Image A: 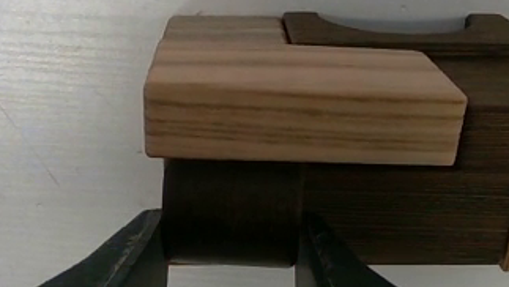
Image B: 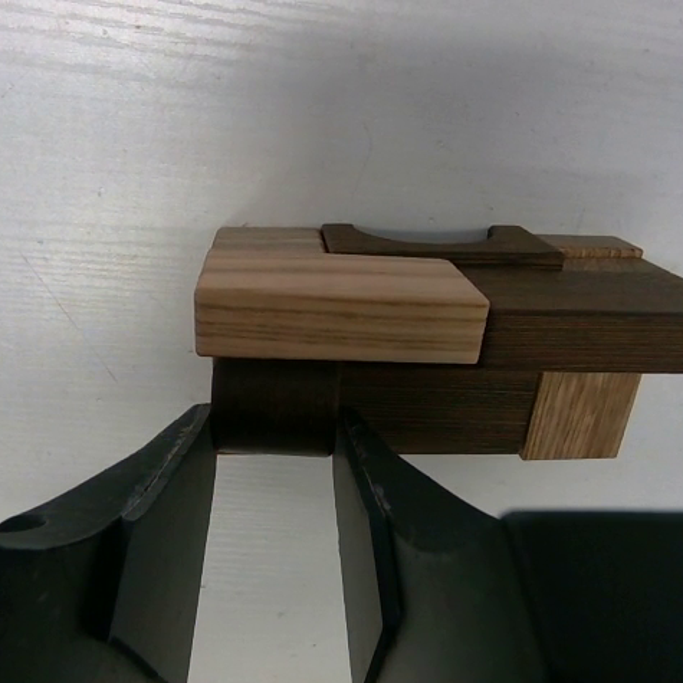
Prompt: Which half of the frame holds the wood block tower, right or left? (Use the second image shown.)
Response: right

